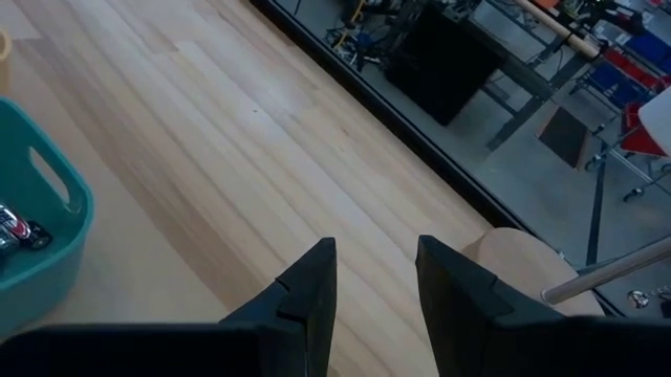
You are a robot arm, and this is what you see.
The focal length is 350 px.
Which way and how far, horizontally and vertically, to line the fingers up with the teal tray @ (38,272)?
0.118 m to the left, then 0.015 m down
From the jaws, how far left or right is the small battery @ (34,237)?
0.164 m to the left
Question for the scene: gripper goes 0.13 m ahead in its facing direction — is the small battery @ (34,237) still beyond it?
no
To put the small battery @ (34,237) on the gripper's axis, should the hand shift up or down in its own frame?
down
